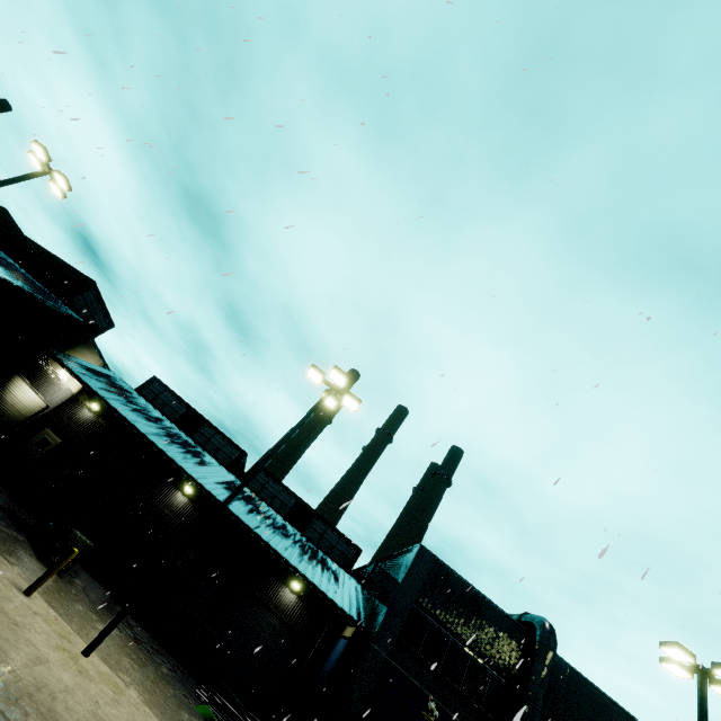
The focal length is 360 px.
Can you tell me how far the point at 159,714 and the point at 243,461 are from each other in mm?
21428

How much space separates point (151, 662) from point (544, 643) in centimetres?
1705

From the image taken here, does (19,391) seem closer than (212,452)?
Yes

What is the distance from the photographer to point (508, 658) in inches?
690

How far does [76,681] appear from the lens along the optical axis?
713cm

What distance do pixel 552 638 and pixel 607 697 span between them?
4.07 metres

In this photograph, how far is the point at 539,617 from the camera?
18609mm

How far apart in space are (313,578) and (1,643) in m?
14.7

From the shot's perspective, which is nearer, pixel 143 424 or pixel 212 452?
pixel 143 424

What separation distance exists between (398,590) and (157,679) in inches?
412

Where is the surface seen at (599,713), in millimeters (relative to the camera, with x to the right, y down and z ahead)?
(11455, 16900, 17250)

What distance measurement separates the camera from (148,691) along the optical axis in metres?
10.1

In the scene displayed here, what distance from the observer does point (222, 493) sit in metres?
20.5

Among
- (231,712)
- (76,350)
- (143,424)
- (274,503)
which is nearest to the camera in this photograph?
(231,712)

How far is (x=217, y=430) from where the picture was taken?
30250mm

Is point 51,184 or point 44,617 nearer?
point 44,617

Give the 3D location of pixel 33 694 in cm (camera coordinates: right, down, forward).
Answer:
(-522, 533, 575)

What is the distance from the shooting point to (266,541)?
18750 millimetres

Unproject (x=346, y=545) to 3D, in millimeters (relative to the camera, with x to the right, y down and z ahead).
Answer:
(-1097, 14434, 28078)

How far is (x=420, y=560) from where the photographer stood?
18781mm

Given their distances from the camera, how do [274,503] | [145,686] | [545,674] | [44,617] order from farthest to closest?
[274,503]
[545,674]
[145,686]
[44,617]

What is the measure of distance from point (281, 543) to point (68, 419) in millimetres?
17671

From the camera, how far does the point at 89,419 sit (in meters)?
25.3
